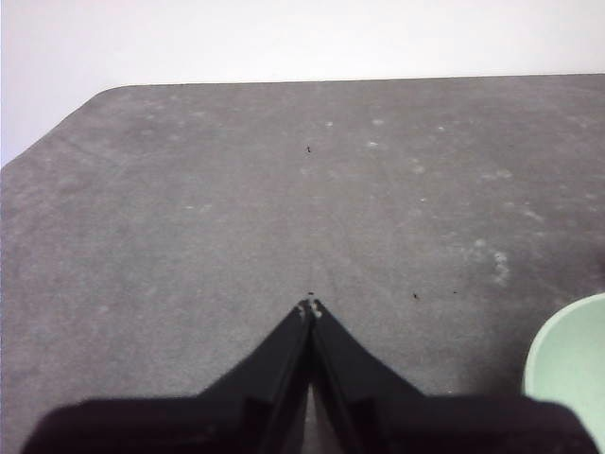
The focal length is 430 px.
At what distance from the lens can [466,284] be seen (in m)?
0.311

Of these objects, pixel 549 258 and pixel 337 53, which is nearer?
pixel 549 258

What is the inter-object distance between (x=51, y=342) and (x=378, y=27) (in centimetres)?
64.3

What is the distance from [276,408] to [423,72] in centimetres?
75.1

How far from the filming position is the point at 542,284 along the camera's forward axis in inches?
12.15

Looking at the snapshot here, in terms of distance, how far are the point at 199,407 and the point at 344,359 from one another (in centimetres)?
4.2

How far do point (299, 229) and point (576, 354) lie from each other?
0.225 meters

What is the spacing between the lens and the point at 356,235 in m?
0.364

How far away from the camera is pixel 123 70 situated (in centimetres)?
72.5

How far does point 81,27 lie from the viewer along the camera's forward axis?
2.259 feet

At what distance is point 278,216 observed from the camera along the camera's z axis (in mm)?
391

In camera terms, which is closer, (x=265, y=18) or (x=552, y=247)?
(x=552, y=247)

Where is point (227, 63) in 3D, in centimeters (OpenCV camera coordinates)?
(-13.8, -27.6, 72.5)

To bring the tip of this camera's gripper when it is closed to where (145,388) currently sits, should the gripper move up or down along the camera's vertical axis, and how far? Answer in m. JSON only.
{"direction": "down", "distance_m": 0.065}

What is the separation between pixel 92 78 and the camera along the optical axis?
0.731m

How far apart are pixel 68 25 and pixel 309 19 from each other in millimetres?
384

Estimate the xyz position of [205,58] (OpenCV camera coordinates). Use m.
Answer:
(-0.174, -0.283, 0.719)

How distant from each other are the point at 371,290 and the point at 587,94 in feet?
1.844

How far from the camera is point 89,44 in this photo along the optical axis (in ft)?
2.304

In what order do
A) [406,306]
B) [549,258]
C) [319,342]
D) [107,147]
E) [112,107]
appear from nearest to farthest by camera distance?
[319,342] → [406,306] → [549,258] → [107,147] → [112,107]

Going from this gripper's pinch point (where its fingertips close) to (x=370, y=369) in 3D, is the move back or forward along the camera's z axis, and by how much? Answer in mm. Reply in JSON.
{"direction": "back", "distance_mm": 44}

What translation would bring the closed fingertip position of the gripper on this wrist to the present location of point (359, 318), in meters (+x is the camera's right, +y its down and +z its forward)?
(0.033, 0.034, 0.154)

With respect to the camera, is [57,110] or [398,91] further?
[57,110]

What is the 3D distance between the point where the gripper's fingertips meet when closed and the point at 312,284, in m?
0.183

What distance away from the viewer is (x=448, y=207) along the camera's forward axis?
0.396 m

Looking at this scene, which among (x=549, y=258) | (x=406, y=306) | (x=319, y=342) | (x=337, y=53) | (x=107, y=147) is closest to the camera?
(x=319, y=342)

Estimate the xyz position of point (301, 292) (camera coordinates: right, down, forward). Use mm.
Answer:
(-6, 47, 308)
